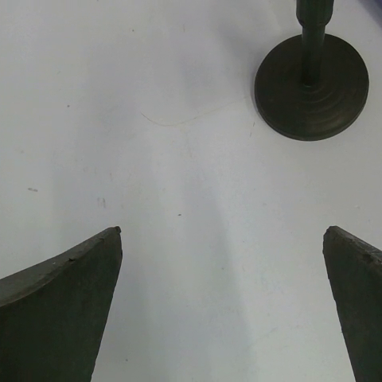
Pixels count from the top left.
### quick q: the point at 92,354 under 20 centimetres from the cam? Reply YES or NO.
YES.

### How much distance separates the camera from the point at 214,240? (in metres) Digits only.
0.334

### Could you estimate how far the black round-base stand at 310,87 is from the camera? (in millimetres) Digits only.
313

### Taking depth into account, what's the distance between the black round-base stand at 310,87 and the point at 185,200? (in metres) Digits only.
0.163

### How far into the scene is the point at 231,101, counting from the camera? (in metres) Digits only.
0.355

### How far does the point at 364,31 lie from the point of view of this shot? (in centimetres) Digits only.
32.5

